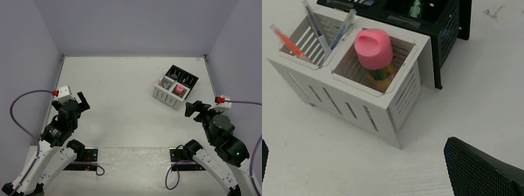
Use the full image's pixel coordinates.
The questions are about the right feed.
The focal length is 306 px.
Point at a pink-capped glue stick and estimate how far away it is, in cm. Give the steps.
Pixel: (373, 50)
Opposite edges: (361, 63), (392, 56)
Apparent size = √((392 - 361)² + (63 - 56)²) = 32 px
Real size ≈ 3.7 cm
Distance from the camera = focal length × real size / apparent size = 306 × 3.7 / 32 = 35.4 cm
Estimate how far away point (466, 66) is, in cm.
47.3
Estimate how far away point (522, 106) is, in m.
0.42
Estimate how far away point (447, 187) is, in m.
0.40
